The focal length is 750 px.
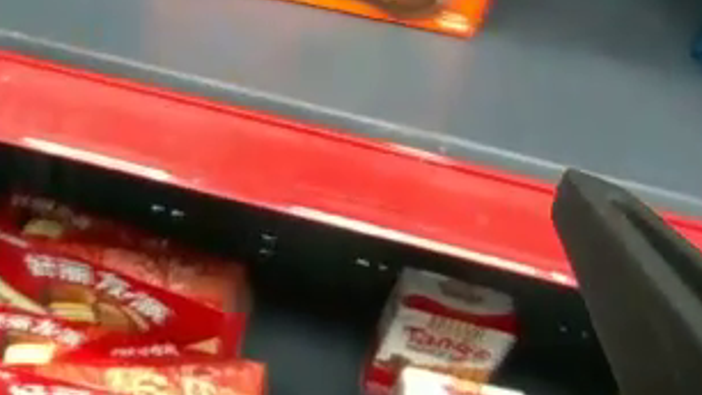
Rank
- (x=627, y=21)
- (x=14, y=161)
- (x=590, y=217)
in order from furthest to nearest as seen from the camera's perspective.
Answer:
(x=14, y=161) > (x=627, y=21) > (x=590, y=217)

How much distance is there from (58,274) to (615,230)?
0.556 metres

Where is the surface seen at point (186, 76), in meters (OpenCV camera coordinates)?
(-0.071, -0.052, 0.315)

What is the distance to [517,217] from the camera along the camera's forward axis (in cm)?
33.5

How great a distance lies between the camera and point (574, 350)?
873 mm

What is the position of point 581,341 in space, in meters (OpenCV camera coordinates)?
(0.246, 0.158, 0.869)

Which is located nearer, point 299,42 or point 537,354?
point 299,42

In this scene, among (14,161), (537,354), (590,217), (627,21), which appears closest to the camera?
(590,217)

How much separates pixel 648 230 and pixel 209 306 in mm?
507

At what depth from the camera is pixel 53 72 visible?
0.306m

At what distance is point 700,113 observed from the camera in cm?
40.4

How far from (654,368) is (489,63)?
30.3cm

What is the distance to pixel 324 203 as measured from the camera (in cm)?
32.6

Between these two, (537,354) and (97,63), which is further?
(537,354)

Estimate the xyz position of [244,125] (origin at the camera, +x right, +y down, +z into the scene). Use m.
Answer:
(-0.046, -0.031, 0.315)

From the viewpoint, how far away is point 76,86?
1.008 ft

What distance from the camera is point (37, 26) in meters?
0.316

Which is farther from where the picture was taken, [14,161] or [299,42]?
[14,161]

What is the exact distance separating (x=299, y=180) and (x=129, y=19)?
0.113m

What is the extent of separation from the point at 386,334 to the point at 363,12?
1.214 ft

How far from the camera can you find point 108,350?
1.778 ft

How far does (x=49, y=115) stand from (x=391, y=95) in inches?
5.99

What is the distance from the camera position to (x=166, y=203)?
732 mm
